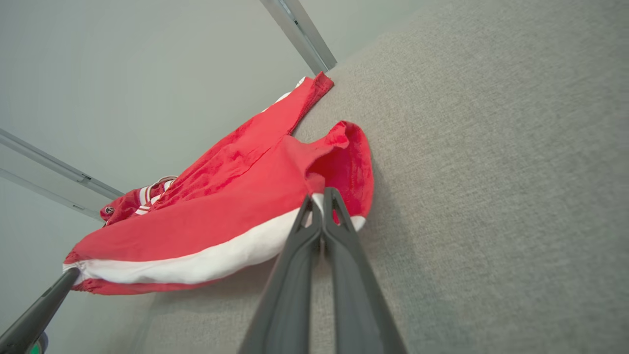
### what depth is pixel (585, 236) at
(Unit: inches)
About 4.0in.

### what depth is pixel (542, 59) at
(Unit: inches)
About 6.2in.

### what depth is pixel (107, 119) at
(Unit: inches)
About 28.8in.

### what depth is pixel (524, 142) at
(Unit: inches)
About 5.4in.

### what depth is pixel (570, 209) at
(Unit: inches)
About 4.3in.

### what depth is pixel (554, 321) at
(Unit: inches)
About 3.7in.

